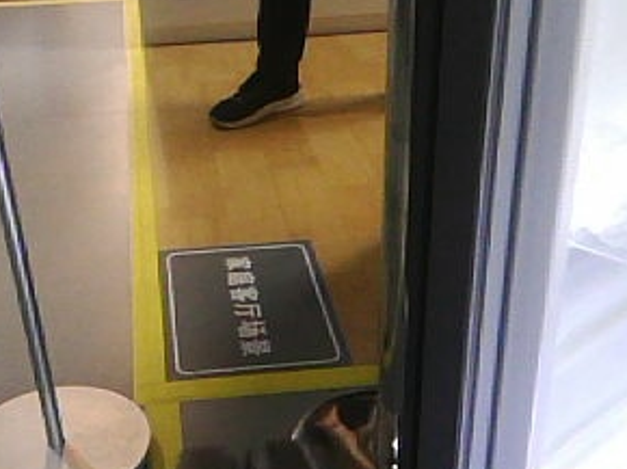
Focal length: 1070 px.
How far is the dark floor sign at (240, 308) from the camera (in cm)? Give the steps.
True size ≈ 28.7 cm
Edge pixels: (169, 314), (329, 302)
Apparent size = √((329 - 169)² + (314 - 302)²) = 160 px
Distance = focal length · true size / apparent size = 1070 · 28.7 / 160 = 191.9 cm
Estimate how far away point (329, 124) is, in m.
2.658
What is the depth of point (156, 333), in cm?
185.1
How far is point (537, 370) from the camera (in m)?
0.698
